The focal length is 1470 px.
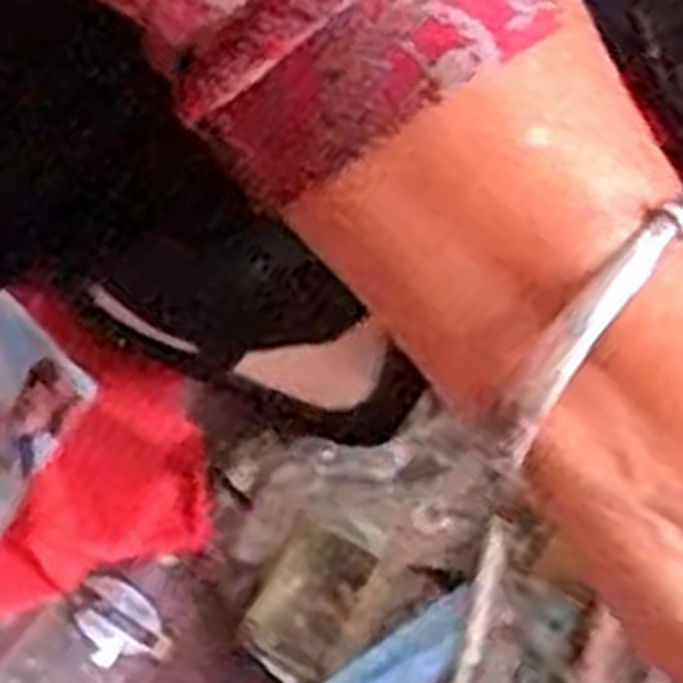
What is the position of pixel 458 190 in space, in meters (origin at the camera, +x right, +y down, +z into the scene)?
(0.021, -0.027, 0.266)

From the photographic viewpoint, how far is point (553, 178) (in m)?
0.26

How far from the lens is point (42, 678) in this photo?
2.305 feet

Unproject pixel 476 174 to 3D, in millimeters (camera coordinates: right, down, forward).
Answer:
(24, -30, 263)

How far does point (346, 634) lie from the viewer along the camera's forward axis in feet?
2.23

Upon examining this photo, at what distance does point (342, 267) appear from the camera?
11.47 inches

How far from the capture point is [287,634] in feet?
2.22

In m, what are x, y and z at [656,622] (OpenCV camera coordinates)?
(0.053, 0.047, 0.263)

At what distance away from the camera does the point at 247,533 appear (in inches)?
27.21

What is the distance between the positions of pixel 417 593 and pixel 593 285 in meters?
0.46

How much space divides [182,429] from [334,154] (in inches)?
17.60

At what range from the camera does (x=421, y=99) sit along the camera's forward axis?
26.1 centimetres

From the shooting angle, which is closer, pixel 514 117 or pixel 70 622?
pixel 514 117

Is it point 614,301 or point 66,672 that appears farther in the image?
point 66,672

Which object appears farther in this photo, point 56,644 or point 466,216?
point 56,644

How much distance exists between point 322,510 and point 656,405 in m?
0.46

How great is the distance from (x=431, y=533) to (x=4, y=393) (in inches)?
8.26

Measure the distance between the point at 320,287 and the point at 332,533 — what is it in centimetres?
14.1

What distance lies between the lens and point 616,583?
26.6cm

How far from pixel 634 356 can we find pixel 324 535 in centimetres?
45.8

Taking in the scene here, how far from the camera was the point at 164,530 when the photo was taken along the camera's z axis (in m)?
0.68
